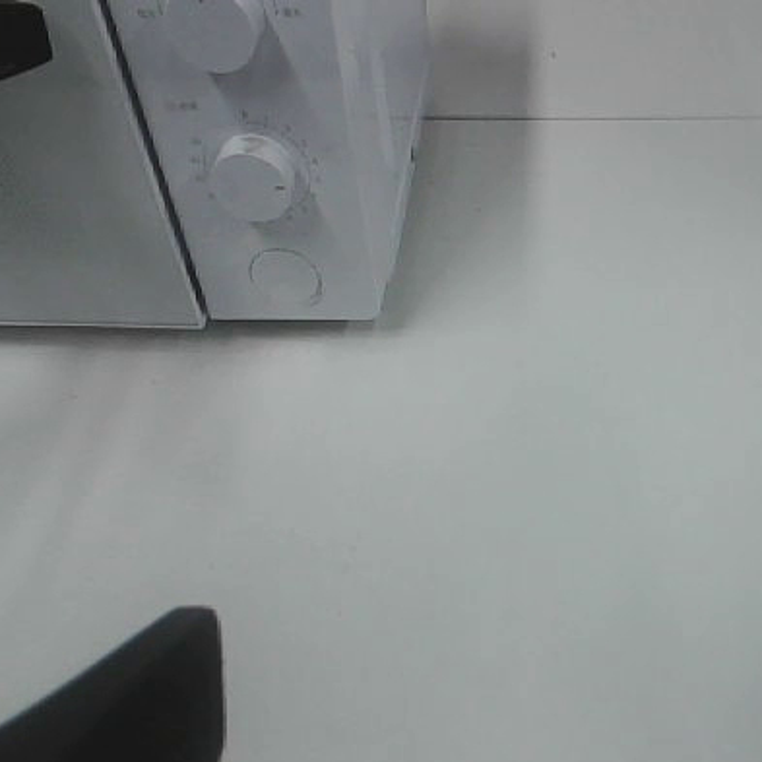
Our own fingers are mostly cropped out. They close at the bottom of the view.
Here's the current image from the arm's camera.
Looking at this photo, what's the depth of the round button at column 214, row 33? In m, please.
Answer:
approx. 0.394 meters
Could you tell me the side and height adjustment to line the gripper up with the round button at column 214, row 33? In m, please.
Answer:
left 0.124 meters, then up 0.087 meters
